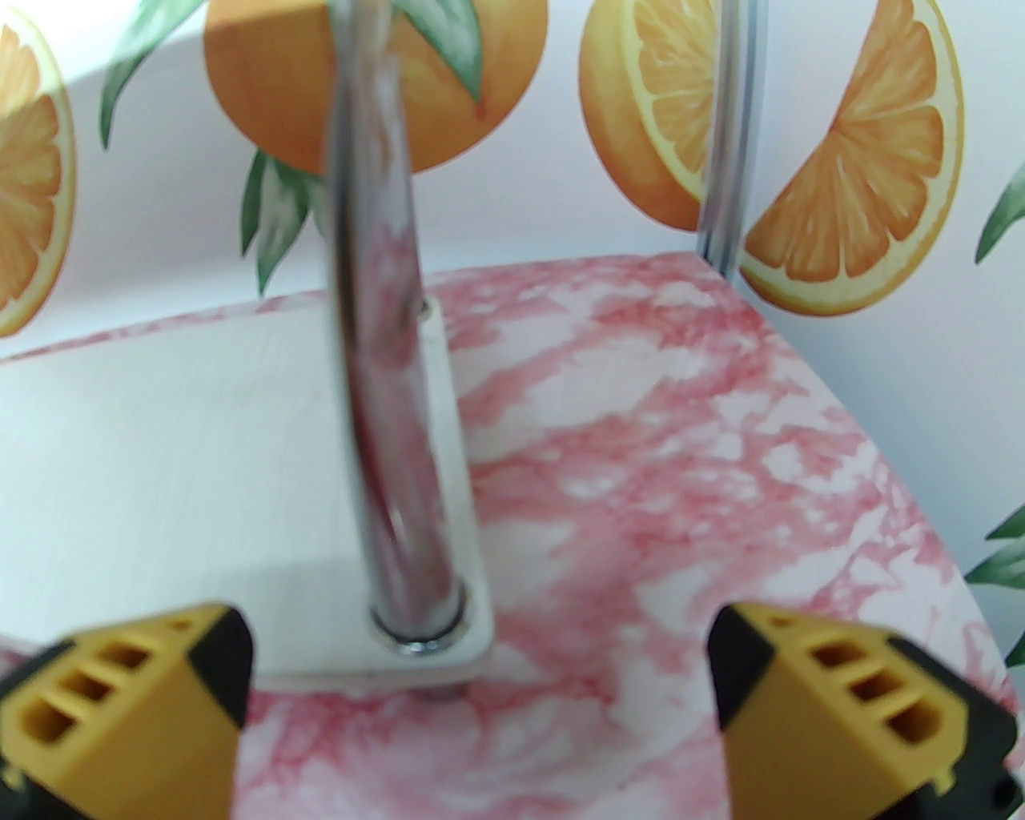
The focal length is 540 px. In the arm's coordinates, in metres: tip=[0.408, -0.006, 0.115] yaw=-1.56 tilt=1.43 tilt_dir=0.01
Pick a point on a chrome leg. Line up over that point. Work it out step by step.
Chrome leg: at (392, 449)
Spot straight below the gripper: (494, 771)
Gap right in the picture ≈ -0.017 m
Gap up in the picture ≈ 0.023 m
Picture right, in the arm's axes = (cos(yaw), sin(yaw)) = (cos(-1.56), sin(-1.56)) = (0.011, -1.000)
Picture up, in the arm's axes = (-sin(yaw), cos(yaw)) = (1.000, 0.011)
Move = gap right * picture right + gap up * picture up = -0.017 * (0.011, -1.000) + 0.023 * (1.000, 0.011) = (0.023, 0.017) m
New position = tip + move = (0.408, -0.006) + (0.023, 0.017) = (0.431, 0.011) m
Length of the move = sqrt(0.023^2 + 0.017^2) = 0.029 m
Lined up before the move (within 0.02 m)? 0.029 >= 0.02, so no
